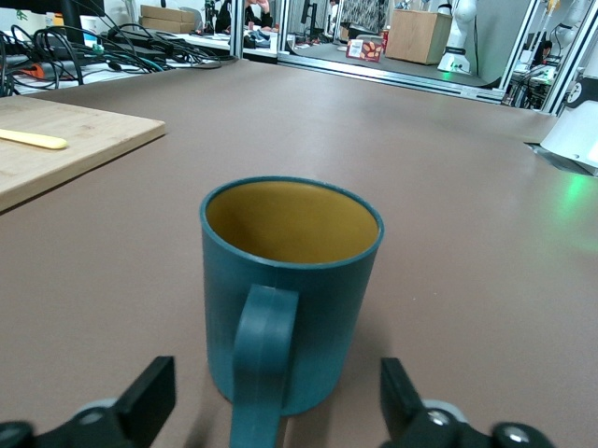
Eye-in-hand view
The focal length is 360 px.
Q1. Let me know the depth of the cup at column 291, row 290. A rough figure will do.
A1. Approx. 13 centimeters

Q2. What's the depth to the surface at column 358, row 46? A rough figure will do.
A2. Approx. 218 centimeters

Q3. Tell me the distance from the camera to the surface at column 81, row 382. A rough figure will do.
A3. Approx. 18 centimeters

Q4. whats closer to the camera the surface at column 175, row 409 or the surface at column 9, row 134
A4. The surface at column 175, row 409

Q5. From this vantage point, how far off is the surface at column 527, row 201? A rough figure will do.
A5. Approx. 48 centimeters

